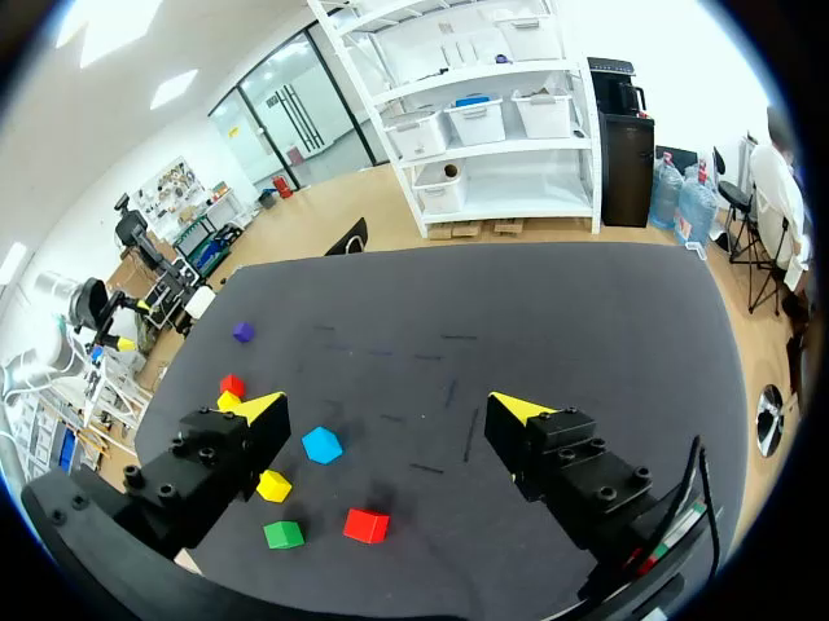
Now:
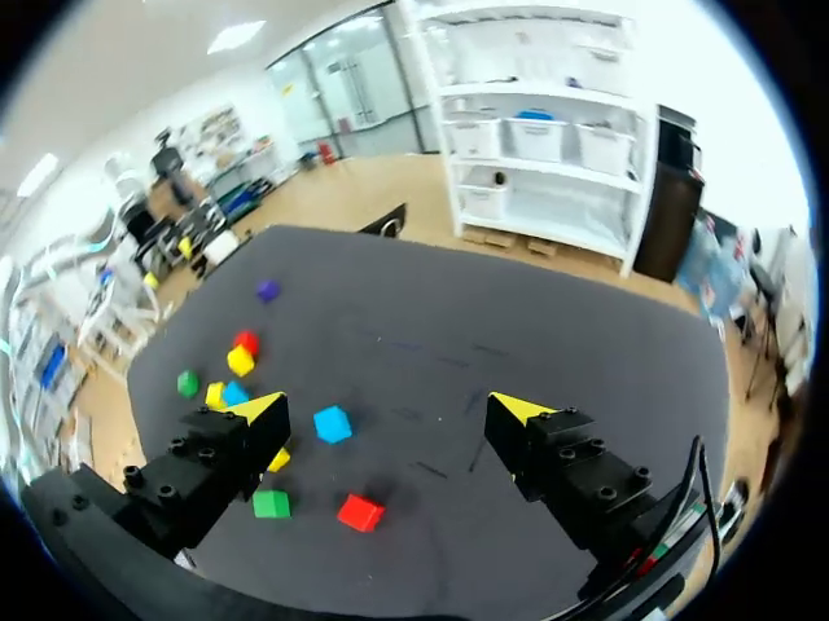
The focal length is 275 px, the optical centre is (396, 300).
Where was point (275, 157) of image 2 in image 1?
[234, 201]
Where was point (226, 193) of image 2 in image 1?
[194, 247]
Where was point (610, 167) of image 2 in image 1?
[556, 131]
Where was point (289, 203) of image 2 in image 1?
[257, 244]
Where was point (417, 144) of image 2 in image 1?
[368, 157]
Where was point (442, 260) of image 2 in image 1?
[400, 262]
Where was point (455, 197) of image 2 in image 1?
[412, 200]
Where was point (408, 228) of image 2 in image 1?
[373, 241]
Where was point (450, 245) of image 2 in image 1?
[413, 246]
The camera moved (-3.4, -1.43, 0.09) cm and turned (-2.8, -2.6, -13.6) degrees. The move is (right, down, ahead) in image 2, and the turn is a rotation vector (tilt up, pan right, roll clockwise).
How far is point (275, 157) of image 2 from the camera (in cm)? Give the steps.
In image 1: (234, 201)
Lens distortion: too large to triangulate
Depth ≈ 422.1 cm
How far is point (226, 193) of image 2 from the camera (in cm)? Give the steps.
In image 1: (194, 247)
Lens distortion: too large to triangulate
Depth ≈ 361.5 cm
